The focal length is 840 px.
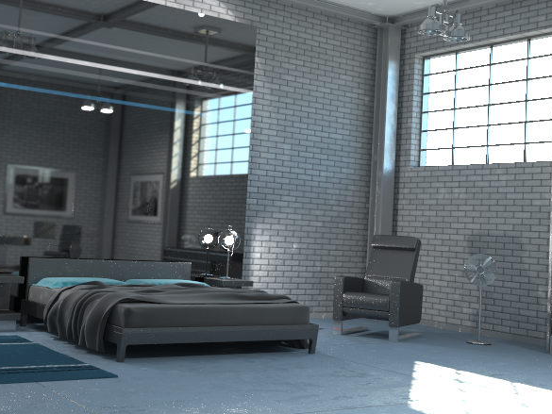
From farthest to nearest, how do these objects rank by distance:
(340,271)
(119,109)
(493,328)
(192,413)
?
(340,271) → (493,328) → (119,109) → (192,413)

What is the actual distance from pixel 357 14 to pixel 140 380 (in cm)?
657

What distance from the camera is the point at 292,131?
1045 centimetres

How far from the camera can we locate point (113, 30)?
884cm

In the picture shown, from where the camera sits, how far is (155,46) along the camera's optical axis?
913 cm

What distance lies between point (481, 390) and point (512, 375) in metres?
0.92

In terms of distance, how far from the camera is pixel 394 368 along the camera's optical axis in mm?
6946

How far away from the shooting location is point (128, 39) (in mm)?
8938

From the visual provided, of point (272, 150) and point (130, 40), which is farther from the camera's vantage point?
point (272, 150)

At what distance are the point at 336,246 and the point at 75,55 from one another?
4219 mm

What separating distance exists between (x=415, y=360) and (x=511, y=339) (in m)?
2.48

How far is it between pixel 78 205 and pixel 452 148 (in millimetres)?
4767

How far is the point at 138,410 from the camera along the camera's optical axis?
15.7 feet

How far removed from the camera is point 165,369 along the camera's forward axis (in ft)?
20.4

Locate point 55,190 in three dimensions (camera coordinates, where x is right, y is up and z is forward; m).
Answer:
(-2.25, 0.16, 8.48)

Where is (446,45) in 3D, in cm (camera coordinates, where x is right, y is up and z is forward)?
(216, 204, 1055)

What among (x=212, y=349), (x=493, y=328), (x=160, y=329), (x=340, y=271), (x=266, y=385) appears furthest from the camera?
(x=340, y=271)

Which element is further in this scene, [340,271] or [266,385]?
[340,271]

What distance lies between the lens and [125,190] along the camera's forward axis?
8939 millimetres

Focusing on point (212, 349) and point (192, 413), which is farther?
point (212, 349)

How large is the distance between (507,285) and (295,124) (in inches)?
125

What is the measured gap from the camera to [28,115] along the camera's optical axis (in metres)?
8.31

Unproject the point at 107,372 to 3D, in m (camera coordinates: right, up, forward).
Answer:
(-1.17, -1.15, 5.83)
